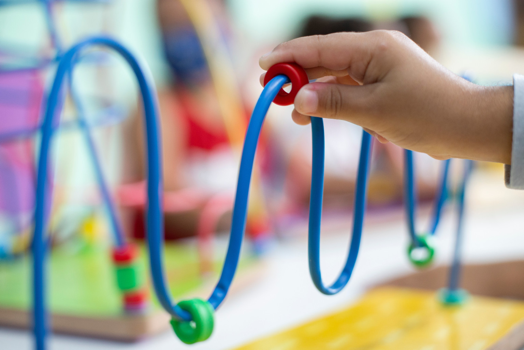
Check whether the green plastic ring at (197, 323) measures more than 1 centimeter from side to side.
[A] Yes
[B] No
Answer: [A]
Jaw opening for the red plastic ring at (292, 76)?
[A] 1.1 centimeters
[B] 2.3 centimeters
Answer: [B]
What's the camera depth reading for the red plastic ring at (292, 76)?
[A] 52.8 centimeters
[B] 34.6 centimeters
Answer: [B]
